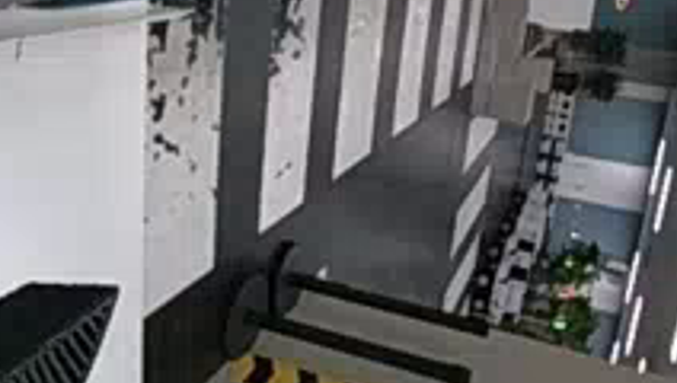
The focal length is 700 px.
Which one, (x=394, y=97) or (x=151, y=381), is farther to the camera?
(x=394, y=97)

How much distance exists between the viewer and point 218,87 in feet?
7.136

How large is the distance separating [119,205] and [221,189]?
1.762 meters

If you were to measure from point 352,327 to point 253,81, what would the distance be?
133.0 centimetres

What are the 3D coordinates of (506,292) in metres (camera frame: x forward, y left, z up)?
(9.492, -2.273, -1.350)

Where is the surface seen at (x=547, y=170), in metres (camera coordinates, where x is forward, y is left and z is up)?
(14.178, -4.308, 0.438)

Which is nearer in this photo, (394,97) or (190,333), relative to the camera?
(190,333)

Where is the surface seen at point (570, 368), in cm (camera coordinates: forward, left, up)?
(294.3, -96.8, -73.7)

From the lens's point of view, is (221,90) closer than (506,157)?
Yes

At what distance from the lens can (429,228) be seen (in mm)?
5874

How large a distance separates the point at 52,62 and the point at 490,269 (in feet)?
31.490

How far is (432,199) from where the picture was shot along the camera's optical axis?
5719 millimetres

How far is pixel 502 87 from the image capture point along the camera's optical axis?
6.608m

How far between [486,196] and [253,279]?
260.09 inches

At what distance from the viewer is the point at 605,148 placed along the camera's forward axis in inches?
540.40

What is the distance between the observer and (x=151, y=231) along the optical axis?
79.95 inches

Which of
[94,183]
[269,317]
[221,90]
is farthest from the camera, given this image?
[269,317]

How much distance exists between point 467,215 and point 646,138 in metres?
7.351

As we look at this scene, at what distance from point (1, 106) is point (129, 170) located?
15.8 cm

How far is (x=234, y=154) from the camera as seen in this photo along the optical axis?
93.99 inches

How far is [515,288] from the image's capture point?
960.0 centimetres

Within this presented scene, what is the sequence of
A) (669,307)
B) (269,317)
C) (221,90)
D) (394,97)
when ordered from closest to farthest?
(221,90) → (269,317) → (394,97) → (669,307)

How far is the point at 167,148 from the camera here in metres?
1.996
